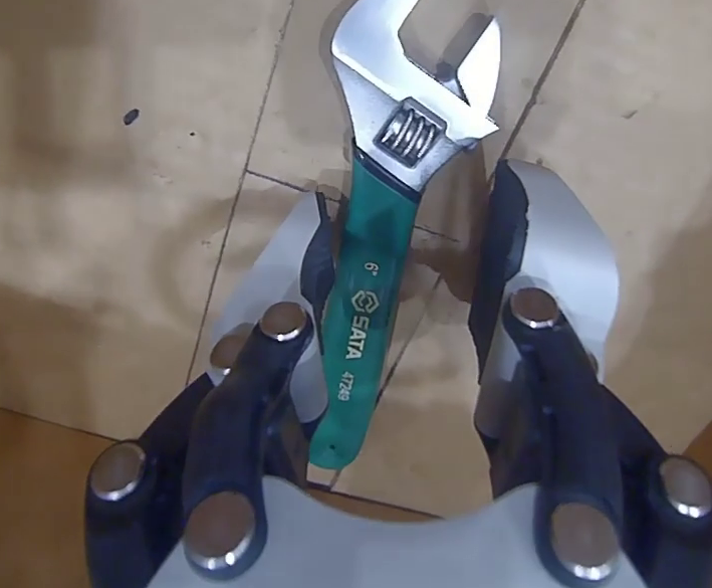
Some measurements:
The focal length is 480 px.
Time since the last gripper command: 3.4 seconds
<question>The wrench seen at (371, 274): more than 70 mm from the lens or not? Format: JSON</question>
<answer>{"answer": true}</answer>
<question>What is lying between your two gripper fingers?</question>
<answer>The wrench's green handle</answer>
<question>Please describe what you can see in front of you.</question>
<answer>An adjustable wrench with a green handle and a silver head lies on a light wood-coloured surface with dark lines across it. My two gripper fingers, with grey and black parts, are open on either side of the handle.</answer>
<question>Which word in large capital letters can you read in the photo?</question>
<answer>The word I can read is "SATA".</answer>
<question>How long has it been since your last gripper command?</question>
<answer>It has been 3.4 seconds since my last gripper command.</answer>
<question>Depth of the point at (154, 453) from the viewer, in mm? Format: JSON</question>
<answer>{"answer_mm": 82}</answer>
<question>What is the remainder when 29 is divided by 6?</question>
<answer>The remainder is 5.</answer>
<question>How much distance separates the camera from the point at (64, 441), in mm? Format: JSON</question>
<answer>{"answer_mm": 181}</answer>
<question>Am I right that the point at (319, 201) is closer to the camera than the point at (255, 403), or not? Format: JSON</question>
<answer>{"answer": false}</answer>
